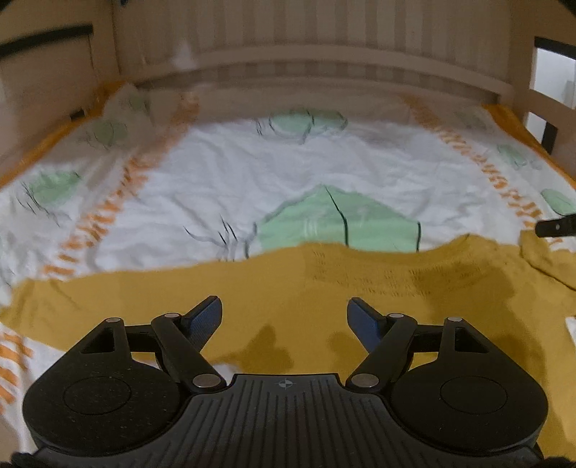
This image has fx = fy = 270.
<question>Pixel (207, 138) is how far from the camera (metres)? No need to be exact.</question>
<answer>0.63 m.</answer>
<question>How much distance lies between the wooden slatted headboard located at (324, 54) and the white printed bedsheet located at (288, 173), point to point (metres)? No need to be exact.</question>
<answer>Just about 0.67 m.</answer>
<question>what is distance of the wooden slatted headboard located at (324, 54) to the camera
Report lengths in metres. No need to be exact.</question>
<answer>Roughly 0.81 m.</answer>
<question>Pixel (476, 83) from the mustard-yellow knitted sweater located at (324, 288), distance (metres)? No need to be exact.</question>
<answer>Around 1.15 m.</answer>
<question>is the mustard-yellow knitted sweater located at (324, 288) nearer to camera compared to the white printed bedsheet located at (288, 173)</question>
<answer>Yes</answer>
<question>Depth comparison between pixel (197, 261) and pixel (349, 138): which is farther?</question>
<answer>Pixel (349, 138).</answer>
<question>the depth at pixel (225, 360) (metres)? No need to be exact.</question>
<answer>0.22 m from the camera.</answer>
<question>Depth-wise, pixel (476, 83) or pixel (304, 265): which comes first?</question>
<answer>Pixel (304, 265), by the look of it.</answer>
